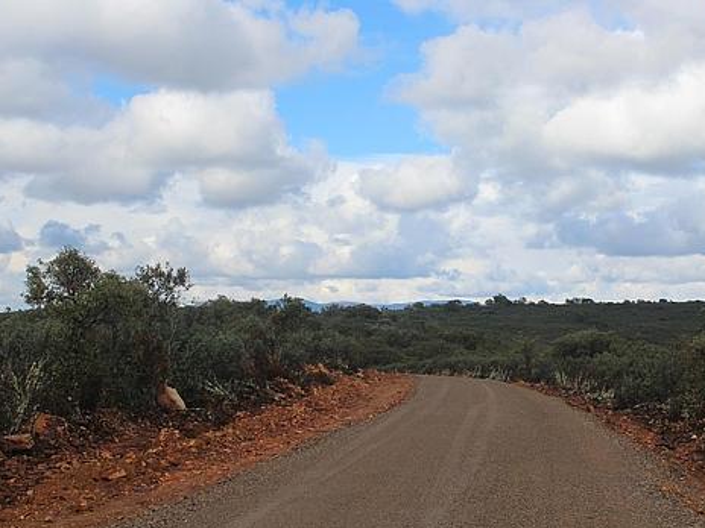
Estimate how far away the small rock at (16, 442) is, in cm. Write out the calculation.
Endpoints: (2, 444), (34, 440)
True size ~ 41.5 cm
Size in pixels = sqrt((34 - 2)**2 + (444 - 440)**2) = 32 px
Focal length ~ 830 px
Distance = focal length * true size / size in pixels = 830 * 41.5 / 32 = 1076.4 cm
